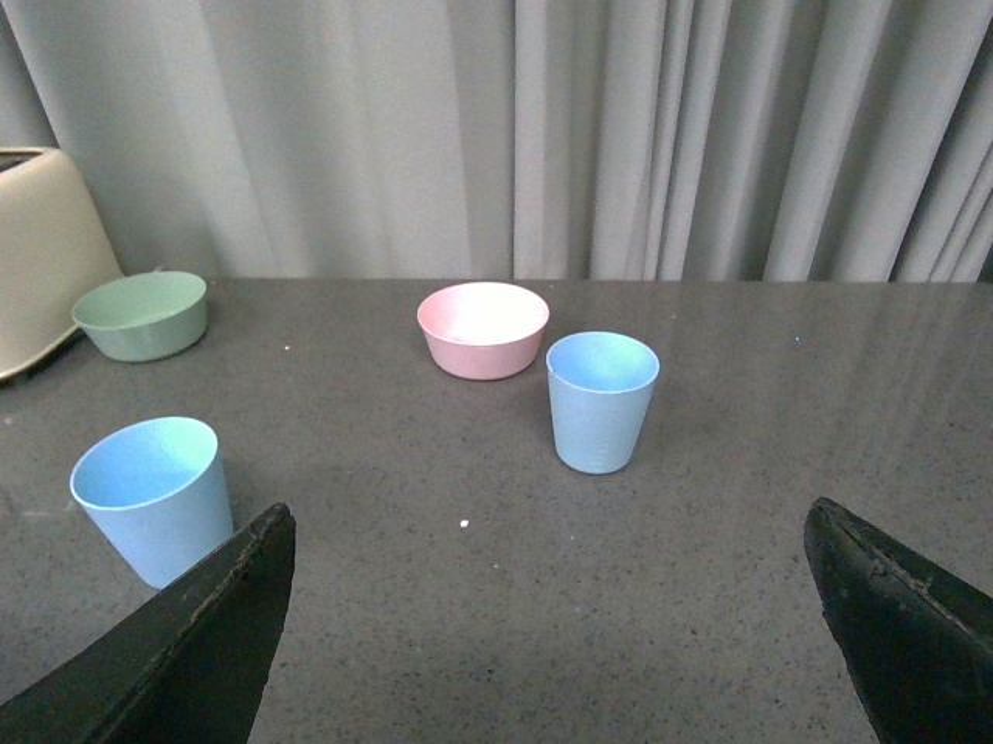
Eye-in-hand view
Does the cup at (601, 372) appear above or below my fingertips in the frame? Above
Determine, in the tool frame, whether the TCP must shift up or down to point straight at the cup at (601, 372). down
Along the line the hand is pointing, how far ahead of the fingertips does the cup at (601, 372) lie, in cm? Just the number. 32.8
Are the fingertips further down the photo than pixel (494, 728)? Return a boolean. False
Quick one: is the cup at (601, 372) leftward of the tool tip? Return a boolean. False
